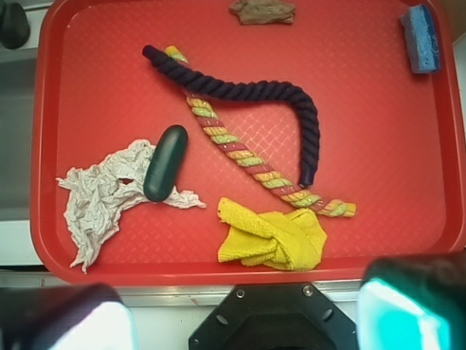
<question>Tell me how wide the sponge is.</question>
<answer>1.1 in</answer>
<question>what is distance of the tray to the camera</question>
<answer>12.0 in</answer>
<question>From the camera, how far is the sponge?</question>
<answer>11.3 in</answer>
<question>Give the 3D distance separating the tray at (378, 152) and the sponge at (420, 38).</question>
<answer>4.5 in</answer>
